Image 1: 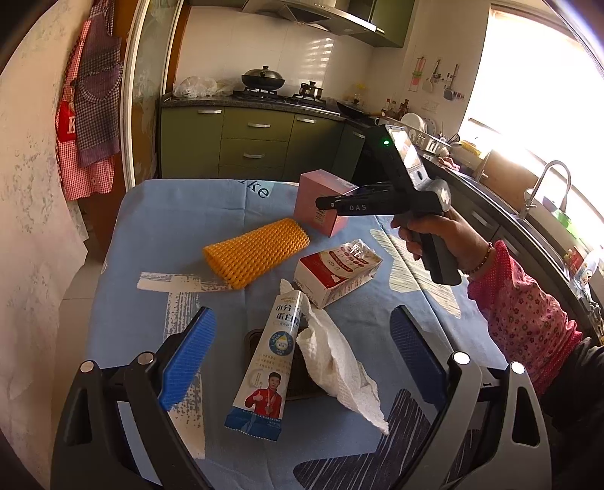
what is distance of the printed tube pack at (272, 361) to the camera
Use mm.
153 millimeters
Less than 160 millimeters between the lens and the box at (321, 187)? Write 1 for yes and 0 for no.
0
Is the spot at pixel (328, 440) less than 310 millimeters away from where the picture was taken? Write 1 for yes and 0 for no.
1
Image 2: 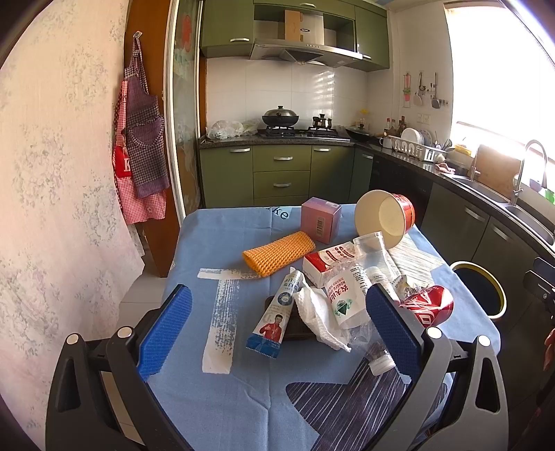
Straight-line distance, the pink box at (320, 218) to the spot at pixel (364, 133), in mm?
1610 millimeters
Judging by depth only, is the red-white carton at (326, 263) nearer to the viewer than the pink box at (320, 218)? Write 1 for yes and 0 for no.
1
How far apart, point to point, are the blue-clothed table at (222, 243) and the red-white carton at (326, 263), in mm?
228 millimeters
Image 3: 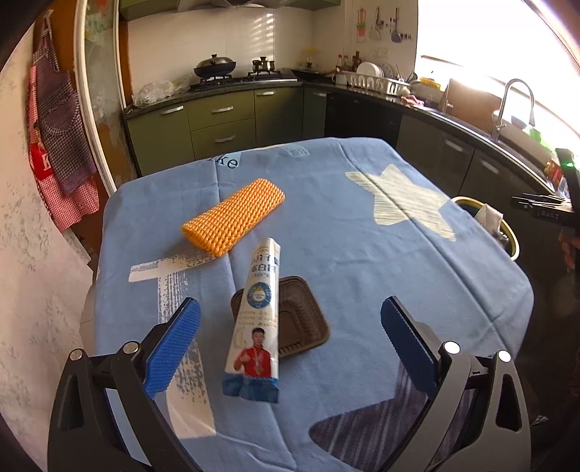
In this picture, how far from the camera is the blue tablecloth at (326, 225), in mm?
287 millimeters
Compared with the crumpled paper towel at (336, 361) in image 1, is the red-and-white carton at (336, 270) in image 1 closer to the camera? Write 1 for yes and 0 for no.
0
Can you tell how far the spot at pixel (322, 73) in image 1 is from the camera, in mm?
1587 millimeters
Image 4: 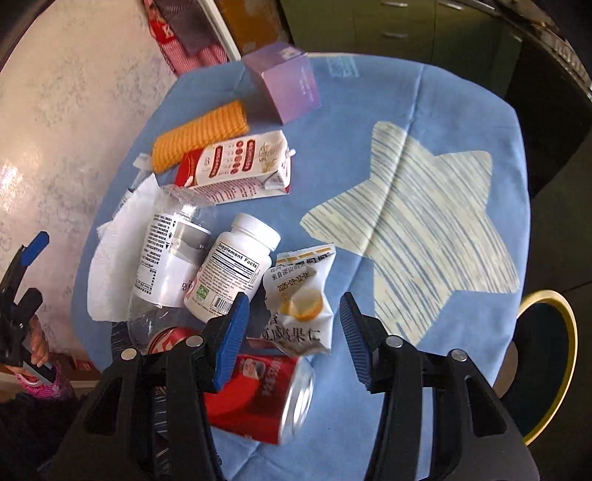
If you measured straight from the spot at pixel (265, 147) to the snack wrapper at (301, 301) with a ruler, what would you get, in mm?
135 millimeters
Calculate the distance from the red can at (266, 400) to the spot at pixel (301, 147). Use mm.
218 millimeters
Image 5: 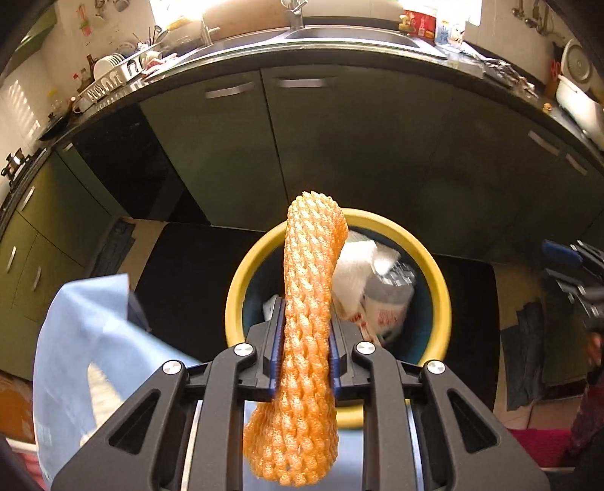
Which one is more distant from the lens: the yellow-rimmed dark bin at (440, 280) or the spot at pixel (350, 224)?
the spot at pixel (350, 224)
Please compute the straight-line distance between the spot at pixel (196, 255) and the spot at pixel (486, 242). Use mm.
1251 millimeters
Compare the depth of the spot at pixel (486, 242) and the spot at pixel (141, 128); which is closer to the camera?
the spot at pixel (141, 128)
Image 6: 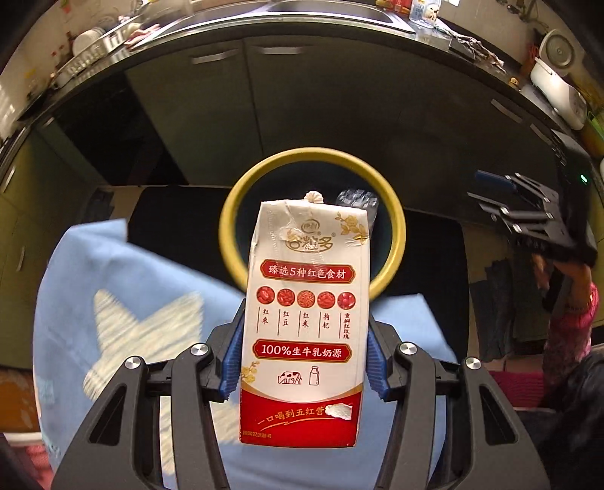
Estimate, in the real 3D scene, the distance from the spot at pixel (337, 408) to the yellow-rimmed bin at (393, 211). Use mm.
259 millimeters
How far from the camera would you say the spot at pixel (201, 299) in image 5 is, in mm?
900 millimeters
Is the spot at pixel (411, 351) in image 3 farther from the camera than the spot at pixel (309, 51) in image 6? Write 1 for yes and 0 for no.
0
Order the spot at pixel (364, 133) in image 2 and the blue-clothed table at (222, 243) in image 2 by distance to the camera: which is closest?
the blue-clothed table at (222, 243) in image 2
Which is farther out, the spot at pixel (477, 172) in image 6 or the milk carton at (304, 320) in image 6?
the spot at pixel (477, 172) in image 6
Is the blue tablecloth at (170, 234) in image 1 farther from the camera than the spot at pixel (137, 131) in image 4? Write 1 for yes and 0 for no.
0
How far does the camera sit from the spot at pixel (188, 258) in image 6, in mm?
914 millimeters
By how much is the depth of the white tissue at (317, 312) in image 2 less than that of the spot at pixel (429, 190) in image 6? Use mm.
569 millimeters
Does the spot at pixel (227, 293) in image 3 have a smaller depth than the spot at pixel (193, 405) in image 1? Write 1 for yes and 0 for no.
0
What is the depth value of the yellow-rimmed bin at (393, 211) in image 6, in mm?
284 millimeters
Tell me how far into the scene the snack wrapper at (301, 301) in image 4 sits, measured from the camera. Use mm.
136 millimeters
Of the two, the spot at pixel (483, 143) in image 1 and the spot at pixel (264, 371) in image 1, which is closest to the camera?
the spot at pixel (264, 371) in image 1
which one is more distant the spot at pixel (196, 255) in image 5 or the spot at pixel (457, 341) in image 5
the spot at pixel (196, 255) in image 5
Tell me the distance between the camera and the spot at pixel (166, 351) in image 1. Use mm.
72 millimeters
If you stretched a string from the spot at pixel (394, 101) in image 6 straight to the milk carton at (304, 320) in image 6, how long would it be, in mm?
612 millimeters
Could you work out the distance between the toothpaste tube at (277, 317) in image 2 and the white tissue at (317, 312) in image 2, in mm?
49 millimeters
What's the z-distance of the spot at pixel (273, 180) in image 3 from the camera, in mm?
365 millimeters
